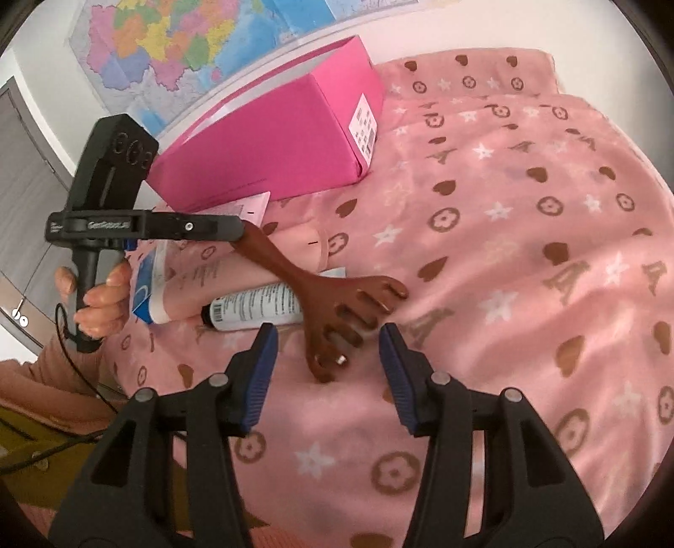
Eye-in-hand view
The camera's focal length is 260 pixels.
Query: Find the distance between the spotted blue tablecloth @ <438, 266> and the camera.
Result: Not in the image
Query: how far is it the spot at pixel <469, 284> to the brown massager @ <337, 308>
Result: About 6.9 cm
